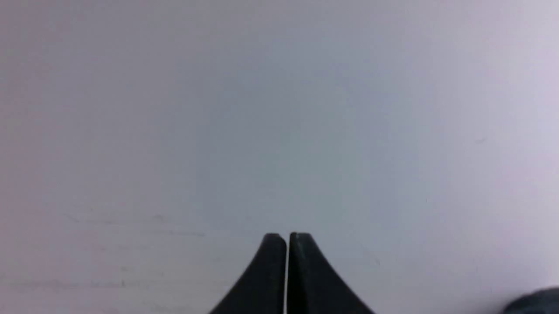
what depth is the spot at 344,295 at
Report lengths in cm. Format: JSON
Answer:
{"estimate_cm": 7.9}
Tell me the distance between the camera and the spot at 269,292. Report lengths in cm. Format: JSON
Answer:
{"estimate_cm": 8.0}
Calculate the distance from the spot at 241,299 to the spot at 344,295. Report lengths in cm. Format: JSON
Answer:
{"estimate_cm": 2.1}
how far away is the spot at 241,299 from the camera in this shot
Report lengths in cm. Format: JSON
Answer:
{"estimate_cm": 7.5}
